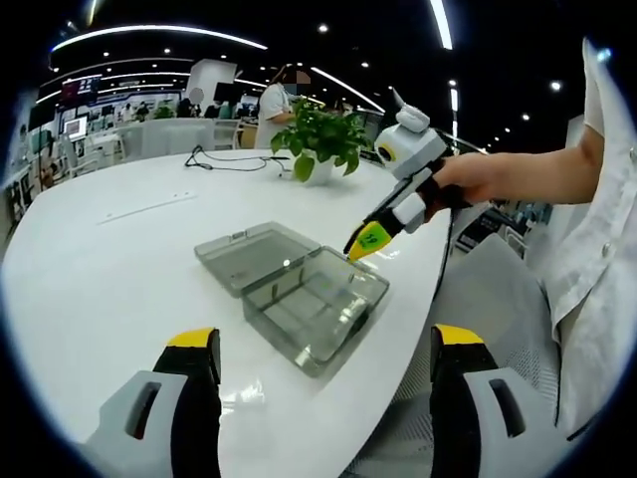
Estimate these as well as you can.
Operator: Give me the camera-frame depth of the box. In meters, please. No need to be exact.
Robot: 0.30
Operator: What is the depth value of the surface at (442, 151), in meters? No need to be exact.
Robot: 0.20
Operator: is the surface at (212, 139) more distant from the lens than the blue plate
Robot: Can't see any blue plate
